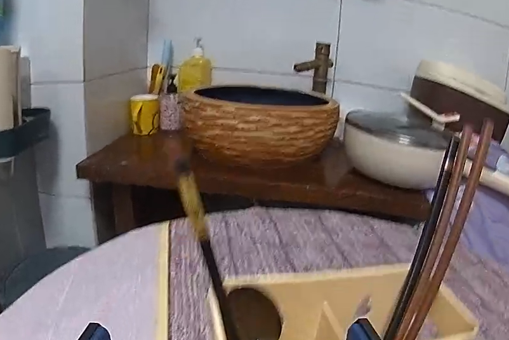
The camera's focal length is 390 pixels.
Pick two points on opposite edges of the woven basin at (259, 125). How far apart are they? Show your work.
Physical size ≈ 34.9 cm
Opposite edges: (183, 122), (336, 128)
Size in pixels = √((336 − 183)² + (128 − 122)²) = 153 px
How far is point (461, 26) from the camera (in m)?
0.95
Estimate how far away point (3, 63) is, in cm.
61.2
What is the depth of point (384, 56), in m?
1.04
